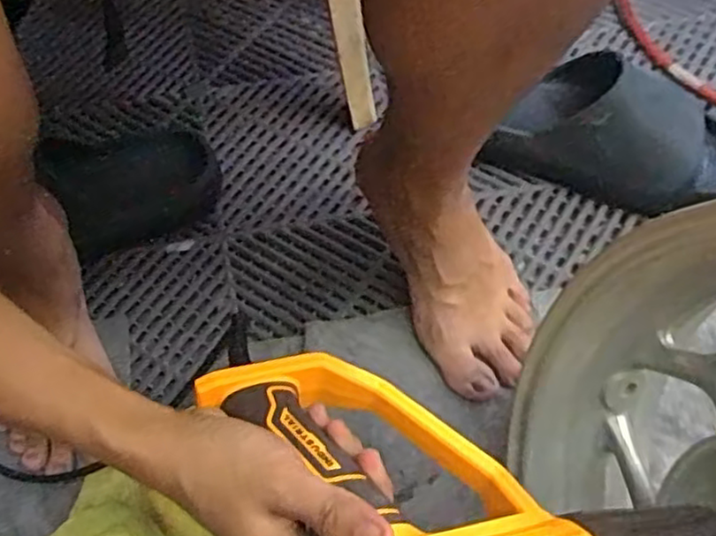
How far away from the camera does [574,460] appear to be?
479 millimetres

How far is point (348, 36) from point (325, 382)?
372mm

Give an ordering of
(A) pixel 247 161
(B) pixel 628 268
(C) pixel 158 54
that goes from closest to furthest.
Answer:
(B) pixel 628 268
(A) pixel 247 161
(C) pixel 158 54

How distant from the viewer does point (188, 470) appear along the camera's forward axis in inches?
12.21

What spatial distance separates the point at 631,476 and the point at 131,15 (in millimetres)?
712

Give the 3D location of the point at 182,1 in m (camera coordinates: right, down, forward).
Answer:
(-0.217, -0.325, 0.845)

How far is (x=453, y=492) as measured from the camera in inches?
21.11

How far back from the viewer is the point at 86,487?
0.490 meters

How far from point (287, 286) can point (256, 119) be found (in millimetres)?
207

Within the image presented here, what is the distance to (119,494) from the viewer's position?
1.528 ft

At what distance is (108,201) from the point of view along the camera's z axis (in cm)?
66.0

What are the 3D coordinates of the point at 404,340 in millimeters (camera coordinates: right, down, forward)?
(38, 64, 610)

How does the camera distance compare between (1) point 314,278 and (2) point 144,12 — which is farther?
(2) point 144,12

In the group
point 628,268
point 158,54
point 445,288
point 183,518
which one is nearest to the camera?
point 628,268

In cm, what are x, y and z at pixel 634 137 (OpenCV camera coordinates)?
(23.3, -11.0, 66.5)

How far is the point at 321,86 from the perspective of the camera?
772 mm

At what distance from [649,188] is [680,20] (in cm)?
28.4

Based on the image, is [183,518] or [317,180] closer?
[183,518]

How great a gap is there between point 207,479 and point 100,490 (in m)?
0.222

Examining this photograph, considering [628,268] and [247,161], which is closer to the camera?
[628,268]

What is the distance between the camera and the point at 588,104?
671 millimetres

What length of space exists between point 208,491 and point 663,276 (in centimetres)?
26.8

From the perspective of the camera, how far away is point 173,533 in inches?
18.74
